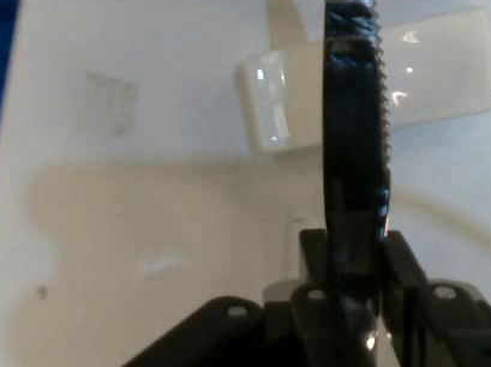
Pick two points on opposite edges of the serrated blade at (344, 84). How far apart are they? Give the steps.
Physical span ≈ 1.3 cm
Edge pixels: (323, 84), (383, 84)
Span in the image = 383 - 323 = 60 px
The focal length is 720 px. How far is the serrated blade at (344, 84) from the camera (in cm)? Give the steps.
Distance = focal length * physical span / span in the image = 720 * 1.3 / 60 = 15.6 cm
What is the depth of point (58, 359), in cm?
25.4
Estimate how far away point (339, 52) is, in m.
0.17
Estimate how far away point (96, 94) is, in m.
0.25
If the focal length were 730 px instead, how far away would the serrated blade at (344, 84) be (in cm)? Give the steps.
Distance = focal length * physical span / span in the image = 730 * 1.3 / 60 = 15.8 cm
